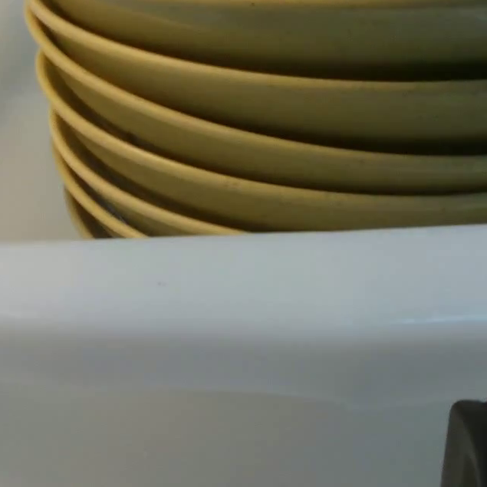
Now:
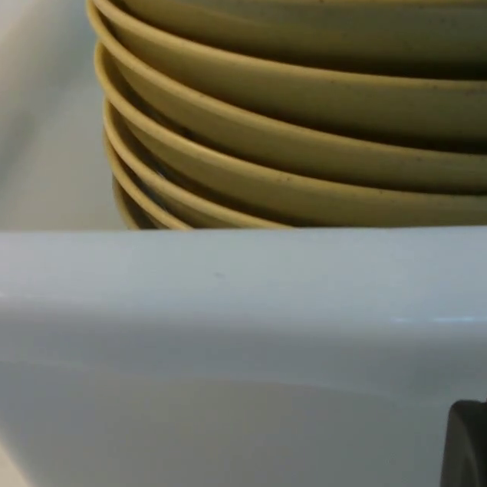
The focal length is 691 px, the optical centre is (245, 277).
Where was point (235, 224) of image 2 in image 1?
[187, 231]
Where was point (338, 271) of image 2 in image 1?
[289, 275]
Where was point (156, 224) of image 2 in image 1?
[110, 232]
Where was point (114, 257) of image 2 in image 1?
[62, 268]
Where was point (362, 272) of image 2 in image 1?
[312, 276]
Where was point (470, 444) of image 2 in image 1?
on the gripper
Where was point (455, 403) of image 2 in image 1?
on the gripper
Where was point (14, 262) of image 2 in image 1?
out of view
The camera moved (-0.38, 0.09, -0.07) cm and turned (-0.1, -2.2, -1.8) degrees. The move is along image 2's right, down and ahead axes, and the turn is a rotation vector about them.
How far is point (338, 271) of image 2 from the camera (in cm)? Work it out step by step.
Match in image 1: (289, 275)
Lens distortion: small
With the camera's turn undone = (289, 275) rotated by (0.1, 2.2, 1.8) degrees = (316, 276)
Shift in x = 316 - 338 = -22 px
Pixels from centre = 316 - 245 = 71 px
Depth = (focal length * move right - pixels from centre * move ahead) / shift = (691 * (-0.38) - 71 * (-0.07)) / (-22) = (-262.58 - (-4.97)) / (-22) = -257.61 / (-22) = 11.7 cm
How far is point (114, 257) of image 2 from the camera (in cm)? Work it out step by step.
Match in image 1: (62, 268)
Lens distortion: small
With the camera's turn undone = (62, 268) rotated by (0.1, 2.2, 1.8) degrees = (90, 262)
Shift in x = 90 - 114 = -24 px
Pixels from centre = 90 - 245 = -155 px
Depth = (focal length * move right - pixels from centre * move ahead) / shift = (691 * (-0.38) - (-155) * (-0.07)) / (-24) = (-262.58 - 10.85) / (-24) = -273.43 / (-24) = 11.4 cm
